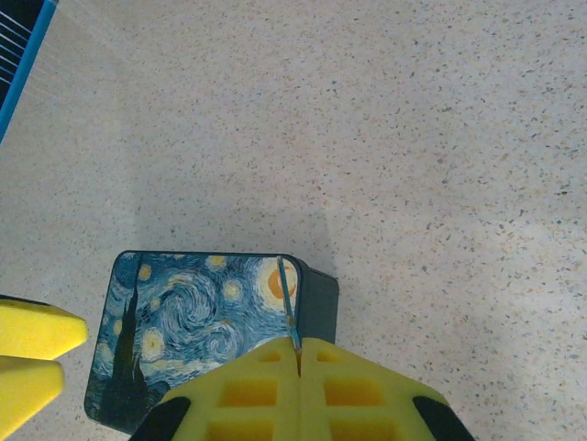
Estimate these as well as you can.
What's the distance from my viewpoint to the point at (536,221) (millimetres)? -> approximately 238 mm
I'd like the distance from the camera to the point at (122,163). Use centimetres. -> approximately 44.8 cm
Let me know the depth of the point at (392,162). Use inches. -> approximately 11.5 in
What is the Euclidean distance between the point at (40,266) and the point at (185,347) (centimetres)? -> approximately 34.5 cm
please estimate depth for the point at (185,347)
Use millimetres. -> approximately 242 mm
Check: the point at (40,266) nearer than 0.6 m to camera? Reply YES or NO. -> YES
